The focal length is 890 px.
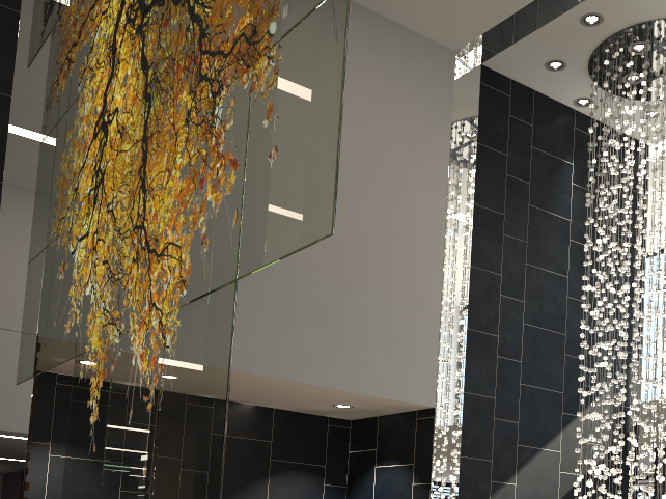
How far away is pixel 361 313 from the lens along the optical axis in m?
7.19

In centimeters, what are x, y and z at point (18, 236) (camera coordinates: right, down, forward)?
(-196, -6, 592)

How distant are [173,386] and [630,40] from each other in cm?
653

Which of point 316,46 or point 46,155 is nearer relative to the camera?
point 316,46

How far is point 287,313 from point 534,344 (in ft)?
8.46

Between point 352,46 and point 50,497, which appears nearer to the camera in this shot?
point 50,497

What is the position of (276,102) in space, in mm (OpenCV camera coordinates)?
(-132, -339, 2302)

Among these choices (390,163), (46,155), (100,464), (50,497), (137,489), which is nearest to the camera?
(137,489)

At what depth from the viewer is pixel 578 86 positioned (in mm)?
8724

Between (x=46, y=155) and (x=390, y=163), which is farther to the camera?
(x=390, y=163)

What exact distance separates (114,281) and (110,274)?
63mm

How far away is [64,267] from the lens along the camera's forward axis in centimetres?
374

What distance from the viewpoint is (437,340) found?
754 centimetres

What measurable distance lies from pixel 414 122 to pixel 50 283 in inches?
182

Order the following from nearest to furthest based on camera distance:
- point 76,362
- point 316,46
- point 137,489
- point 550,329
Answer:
point 316,46 < point 137,489 < point 76,362 < point 550,329

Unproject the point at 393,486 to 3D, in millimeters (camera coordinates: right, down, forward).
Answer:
(520, 2027, 7592)

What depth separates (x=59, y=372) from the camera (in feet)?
23.2

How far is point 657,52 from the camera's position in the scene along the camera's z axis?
7.95m

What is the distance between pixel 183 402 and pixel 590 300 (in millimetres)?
6896

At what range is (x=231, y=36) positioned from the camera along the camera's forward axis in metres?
2.64

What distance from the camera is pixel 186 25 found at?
2.99 metres

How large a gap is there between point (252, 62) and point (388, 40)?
5.67 m

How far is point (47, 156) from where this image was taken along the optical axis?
14.2 ft
